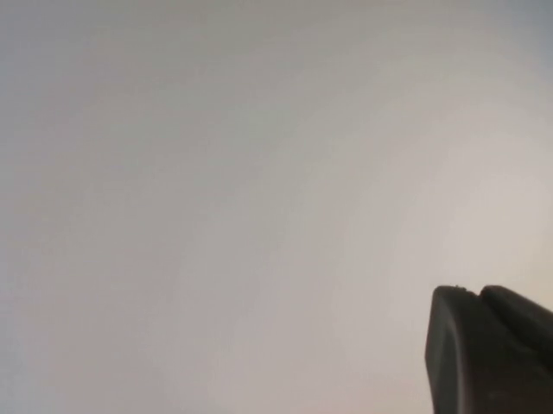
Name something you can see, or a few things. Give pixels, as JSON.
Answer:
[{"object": "pale wall", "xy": [216, 172]}]

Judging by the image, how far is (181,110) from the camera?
0.58 m

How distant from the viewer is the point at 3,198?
568 mm
